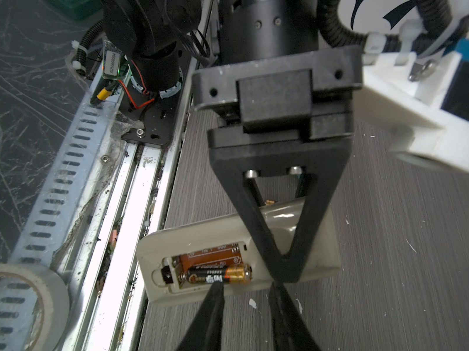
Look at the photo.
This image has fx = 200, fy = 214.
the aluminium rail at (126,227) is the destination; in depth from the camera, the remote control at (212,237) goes farther
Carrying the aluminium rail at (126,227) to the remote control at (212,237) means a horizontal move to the right in the frame.
